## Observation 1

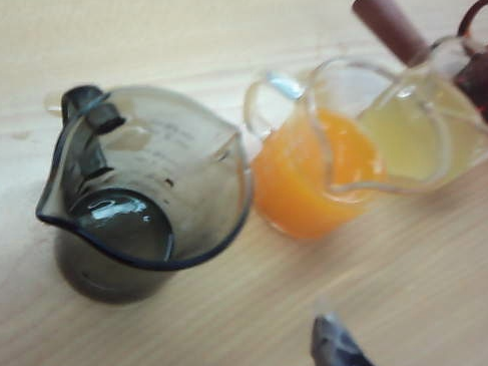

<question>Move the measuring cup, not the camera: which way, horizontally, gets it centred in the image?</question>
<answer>right</answer>
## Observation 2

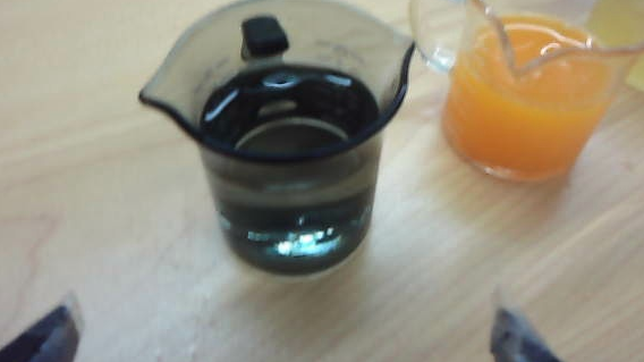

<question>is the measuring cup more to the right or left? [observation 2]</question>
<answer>right</answer>
